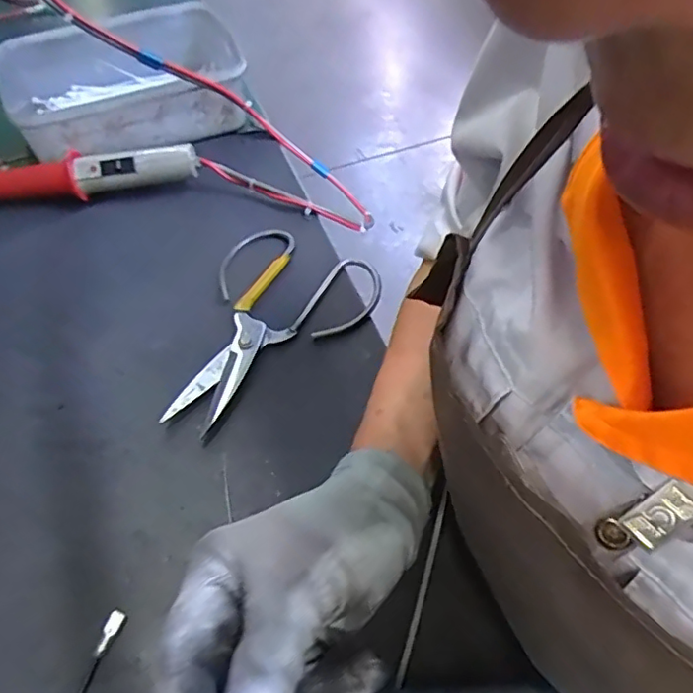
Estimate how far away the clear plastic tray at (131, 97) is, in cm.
58.8
